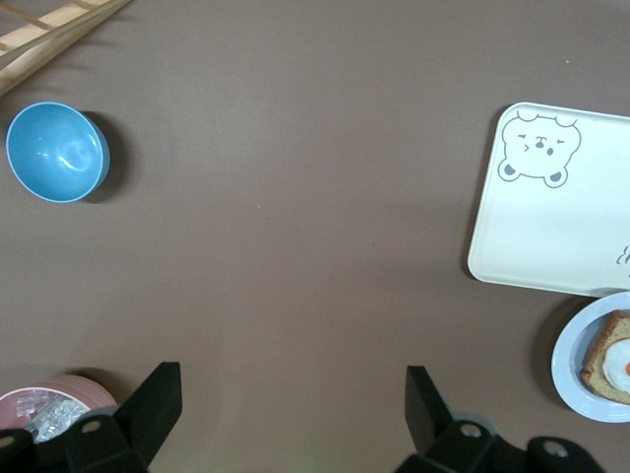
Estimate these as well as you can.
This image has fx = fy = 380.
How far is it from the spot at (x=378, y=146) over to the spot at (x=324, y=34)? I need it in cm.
17.2 centimetres
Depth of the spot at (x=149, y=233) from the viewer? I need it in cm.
59.1 centimetres
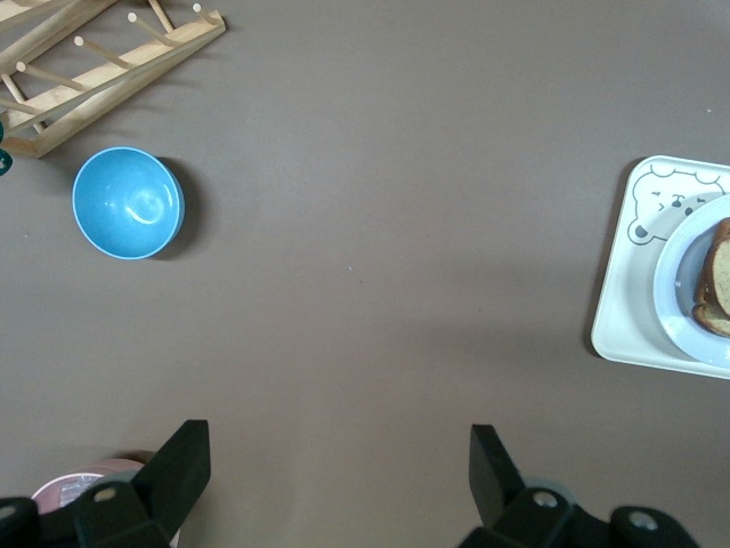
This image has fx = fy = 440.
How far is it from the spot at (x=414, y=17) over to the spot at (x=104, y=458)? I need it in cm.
73.6 centimetres
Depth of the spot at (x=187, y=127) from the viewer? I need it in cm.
56.7 centimetres
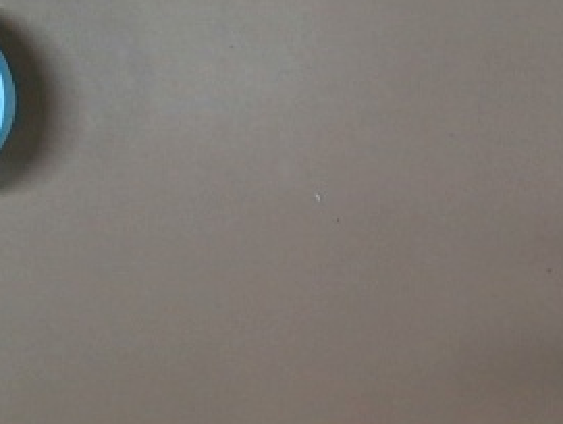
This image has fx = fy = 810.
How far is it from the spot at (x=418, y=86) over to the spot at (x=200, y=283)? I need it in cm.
22.3 centimetres
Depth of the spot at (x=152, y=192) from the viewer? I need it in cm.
63.4 centimetres
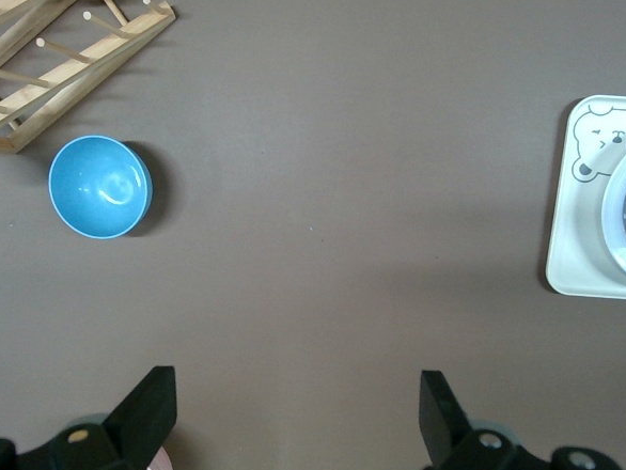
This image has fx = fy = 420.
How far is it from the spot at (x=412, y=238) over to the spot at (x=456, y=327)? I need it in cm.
14.4 centimetres
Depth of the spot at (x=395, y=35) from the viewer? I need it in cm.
53.6 centimetres
